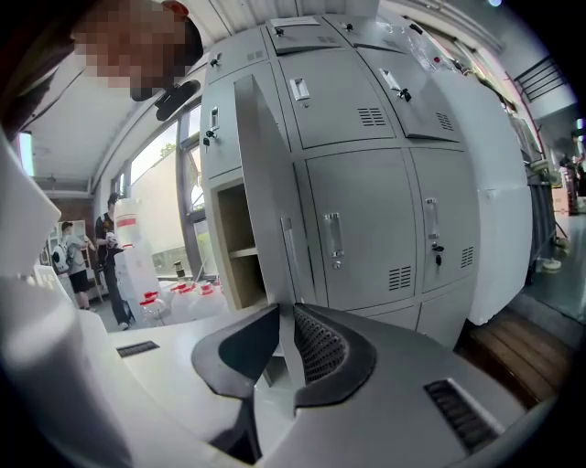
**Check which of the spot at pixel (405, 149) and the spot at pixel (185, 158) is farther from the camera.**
the spot at pixel (185, 158)

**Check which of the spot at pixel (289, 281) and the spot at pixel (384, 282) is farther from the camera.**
the spot at pixel (384, 282)

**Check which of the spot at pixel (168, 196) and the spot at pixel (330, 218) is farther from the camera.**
the spot at pixel (168, 196)

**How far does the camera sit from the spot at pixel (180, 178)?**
45.3 in

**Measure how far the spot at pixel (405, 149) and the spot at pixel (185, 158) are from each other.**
71.5 in

